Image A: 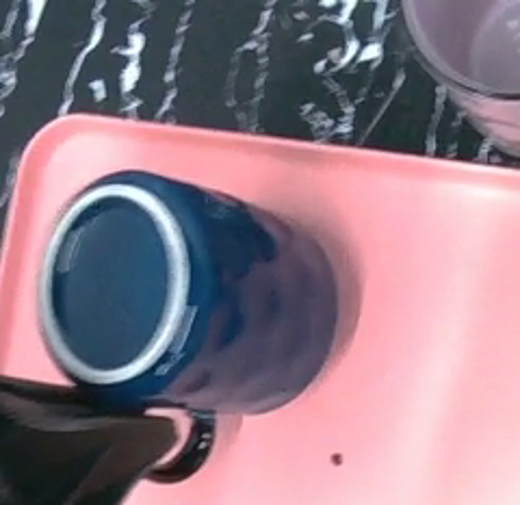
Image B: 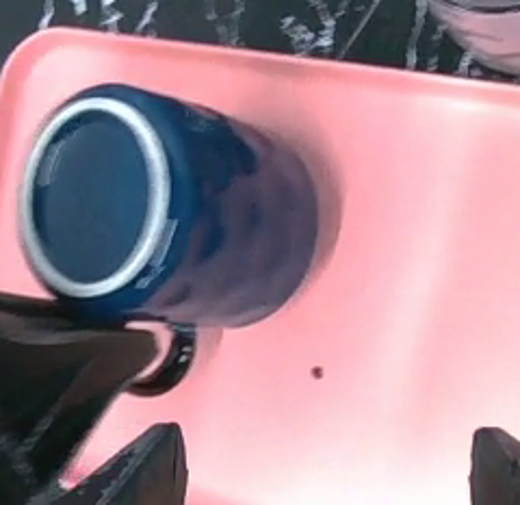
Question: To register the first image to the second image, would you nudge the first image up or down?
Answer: Up.

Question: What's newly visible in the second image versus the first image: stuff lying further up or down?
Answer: Down.

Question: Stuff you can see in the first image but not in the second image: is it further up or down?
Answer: Up.

